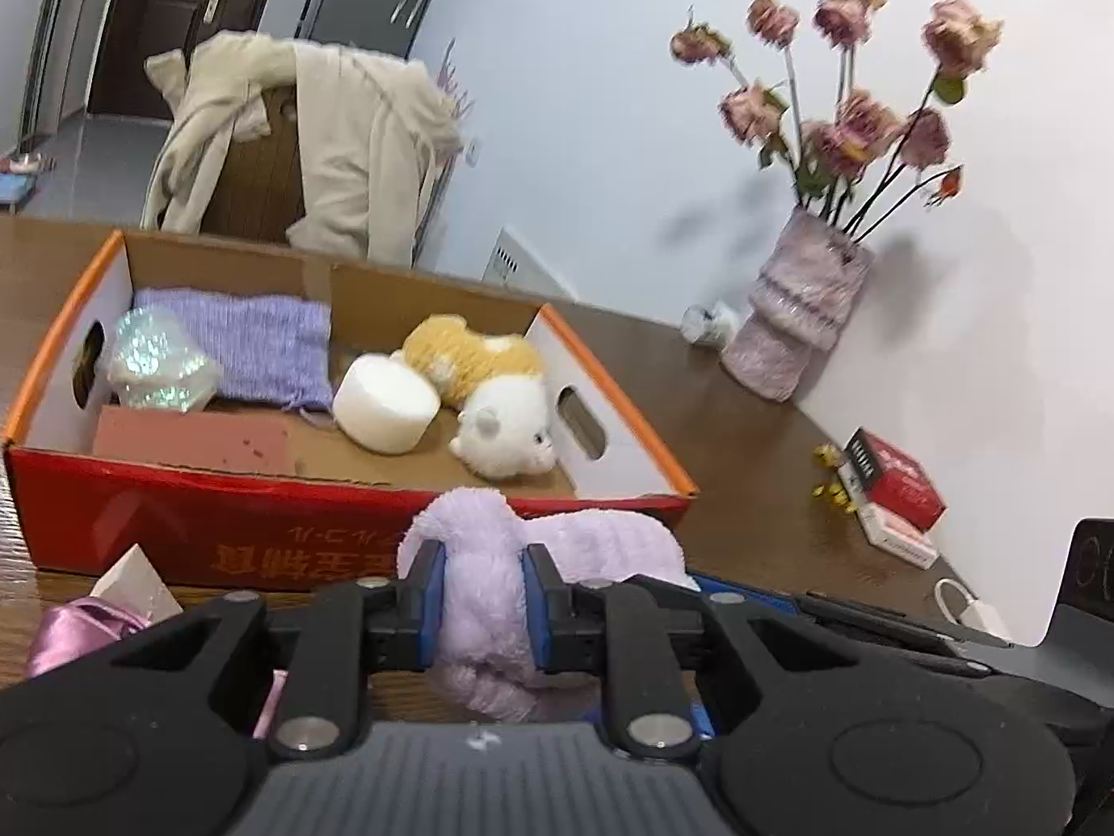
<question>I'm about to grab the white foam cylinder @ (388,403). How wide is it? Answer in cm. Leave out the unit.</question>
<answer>5.7</answer>
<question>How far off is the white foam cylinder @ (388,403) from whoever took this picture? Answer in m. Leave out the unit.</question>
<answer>0.348</answer>
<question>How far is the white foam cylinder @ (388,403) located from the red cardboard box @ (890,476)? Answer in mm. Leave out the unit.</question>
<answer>500</answer>
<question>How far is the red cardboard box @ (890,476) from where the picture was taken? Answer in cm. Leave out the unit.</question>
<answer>51.2</answer>
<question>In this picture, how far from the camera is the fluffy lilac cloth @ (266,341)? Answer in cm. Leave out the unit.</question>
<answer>35.9</answer>
